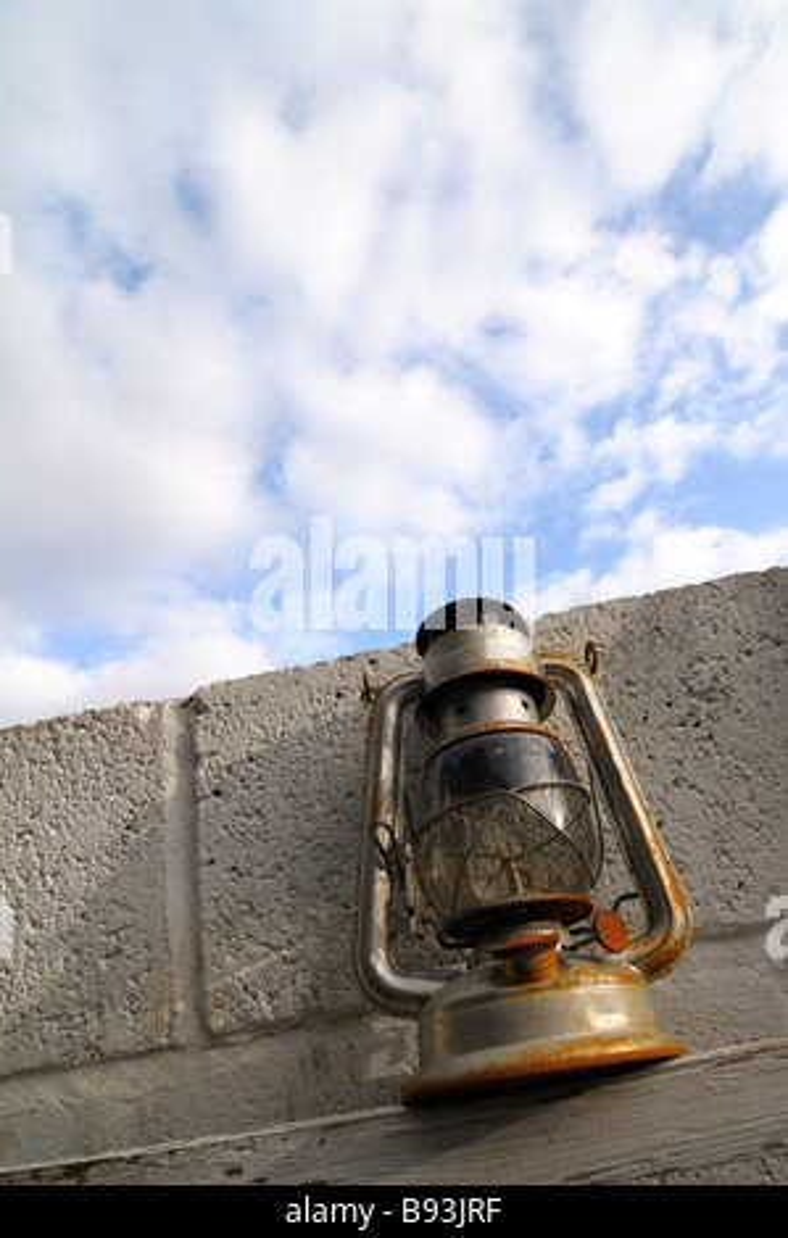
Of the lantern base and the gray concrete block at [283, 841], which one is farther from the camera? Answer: The gray concrete block.
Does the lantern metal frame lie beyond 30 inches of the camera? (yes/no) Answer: No.
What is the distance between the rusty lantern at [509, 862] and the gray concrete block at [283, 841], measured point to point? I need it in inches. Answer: 7.7 inches.
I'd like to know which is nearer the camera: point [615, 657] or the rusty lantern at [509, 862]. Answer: The rusty lantern at [509, 862].
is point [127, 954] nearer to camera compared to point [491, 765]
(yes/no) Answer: No.
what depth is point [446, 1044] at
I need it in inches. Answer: 19.7 inches.
